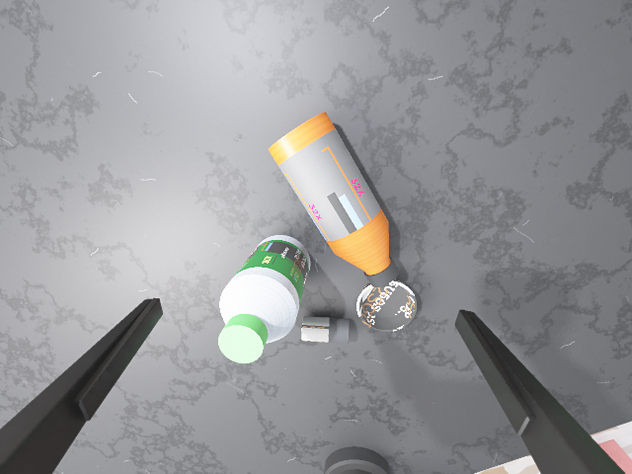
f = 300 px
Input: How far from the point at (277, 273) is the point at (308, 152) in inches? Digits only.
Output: 3.8
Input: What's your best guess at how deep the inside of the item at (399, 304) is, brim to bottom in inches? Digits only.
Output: 0.6
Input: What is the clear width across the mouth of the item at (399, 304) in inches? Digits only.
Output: 2.2
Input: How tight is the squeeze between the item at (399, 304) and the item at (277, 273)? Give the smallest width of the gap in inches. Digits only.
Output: 2.2
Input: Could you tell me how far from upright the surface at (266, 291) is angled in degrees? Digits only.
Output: 34
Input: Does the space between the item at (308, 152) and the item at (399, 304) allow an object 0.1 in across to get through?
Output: Yes
